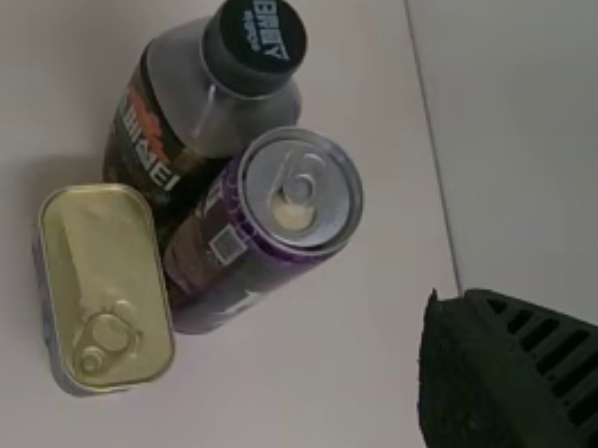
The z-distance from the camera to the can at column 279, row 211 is 0.35 m.
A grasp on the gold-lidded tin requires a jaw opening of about 0.06 m.
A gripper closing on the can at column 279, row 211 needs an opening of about 0.05 m.
